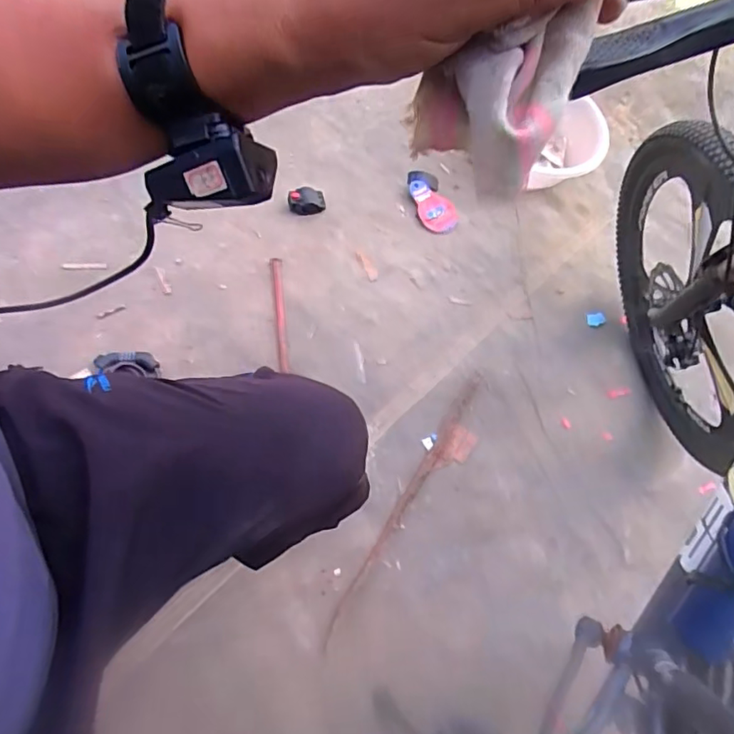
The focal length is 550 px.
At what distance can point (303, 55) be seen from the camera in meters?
0.249

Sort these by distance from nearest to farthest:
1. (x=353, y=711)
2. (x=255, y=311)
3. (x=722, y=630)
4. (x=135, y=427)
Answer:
(x=135, y=427), (x=722, y=630), (x=353, y=711), (x=255, y=311)

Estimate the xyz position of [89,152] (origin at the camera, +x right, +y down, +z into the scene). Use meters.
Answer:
(-0.149, -0.115, 0.294)

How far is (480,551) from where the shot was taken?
2.879 ft

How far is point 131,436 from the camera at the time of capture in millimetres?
396

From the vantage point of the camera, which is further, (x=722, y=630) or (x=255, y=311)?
(x=255, y=311)

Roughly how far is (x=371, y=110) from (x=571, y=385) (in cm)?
72.5

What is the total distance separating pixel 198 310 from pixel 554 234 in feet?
2.447

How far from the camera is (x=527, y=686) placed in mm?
778

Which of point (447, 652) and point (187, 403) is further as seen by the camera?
point (447, 652)

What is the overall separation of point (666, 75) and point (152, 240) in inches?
60.51

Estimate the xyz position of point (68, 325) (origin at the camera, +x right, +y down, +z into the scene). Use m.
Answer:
(-0.492, -0.069, 0.901)

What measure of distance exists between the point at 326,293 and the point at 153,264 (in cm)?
31.2

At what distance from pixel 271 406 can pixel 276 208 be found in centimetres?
70.4

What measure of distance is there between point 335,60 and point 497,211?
971 mm

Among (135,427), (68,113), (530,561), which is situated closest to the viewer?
(68,113)

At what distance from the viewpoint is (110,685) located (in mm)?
721

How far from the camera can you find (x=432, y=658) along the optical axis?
0.797 m

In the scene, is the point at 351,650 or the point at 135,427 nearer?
the point at 135,427

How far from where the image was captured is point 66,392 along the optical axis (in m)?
0.412

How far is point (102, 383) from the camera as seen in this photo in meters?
0.430

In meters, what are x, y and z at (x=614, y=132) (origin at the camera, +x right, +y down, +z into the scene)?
(0.616, -0.582, 1.361)

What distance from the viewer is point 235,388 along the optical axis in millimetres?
448
